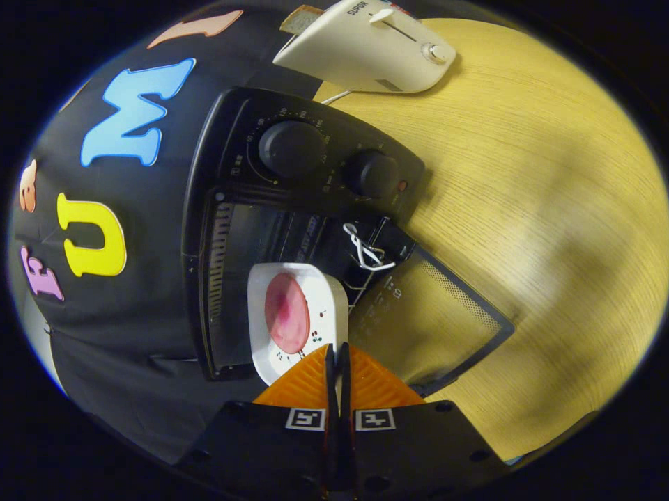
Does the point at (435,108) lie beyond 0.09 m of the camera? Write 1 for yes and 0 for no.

1

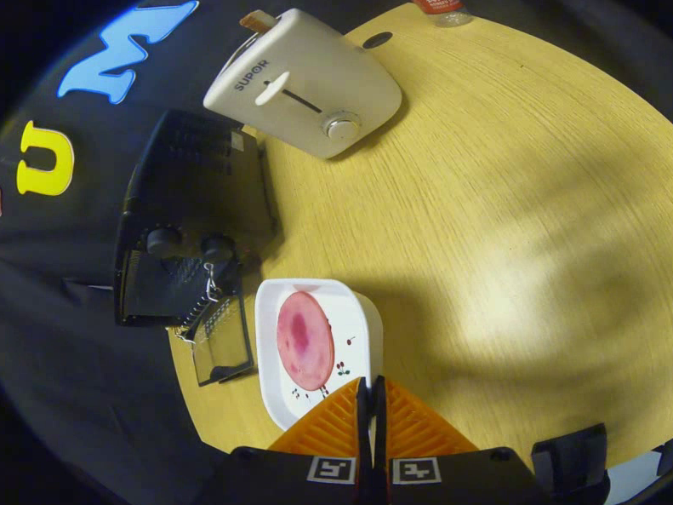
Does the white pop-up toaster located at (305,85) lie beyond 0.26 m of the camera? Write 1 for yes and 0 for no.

0

